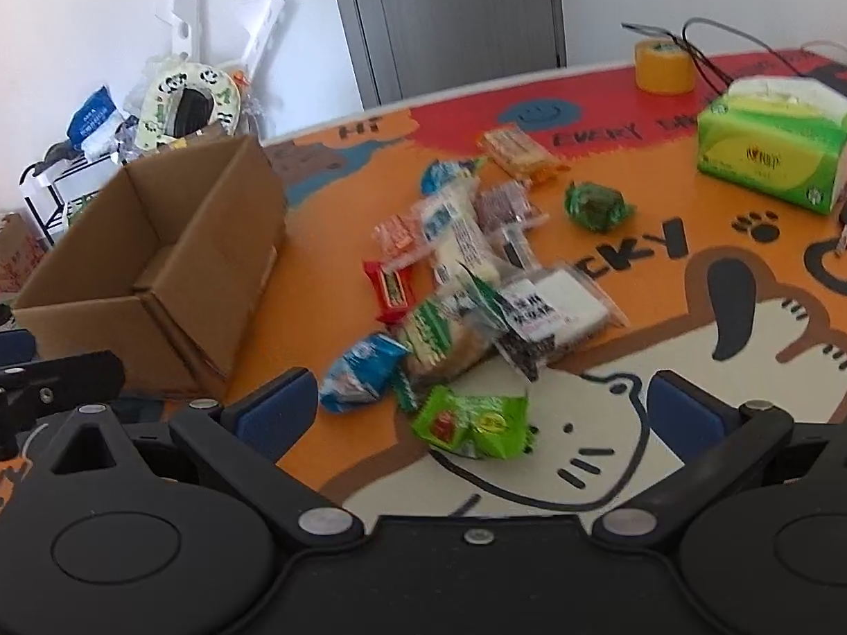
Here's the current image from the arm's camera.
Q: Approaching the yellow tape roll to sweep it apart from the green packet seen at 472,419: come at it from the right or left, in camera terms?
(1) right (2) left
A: 2
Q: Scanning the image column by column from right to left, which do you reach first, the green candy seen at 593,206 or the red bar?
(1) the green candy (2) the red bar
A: 1
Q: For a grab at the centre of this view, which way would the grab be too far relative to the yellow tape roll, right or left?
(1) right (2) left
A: 2
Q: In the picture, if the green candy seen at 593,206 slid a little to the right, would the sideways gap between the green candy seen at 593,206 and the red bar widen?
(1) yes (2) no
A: 1
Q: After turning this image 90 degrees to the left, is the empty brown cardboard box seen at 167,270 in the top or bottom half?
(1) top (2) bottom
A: 2
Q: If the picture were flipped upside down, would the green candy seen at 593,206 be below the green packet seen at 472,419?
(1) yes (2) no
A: 1
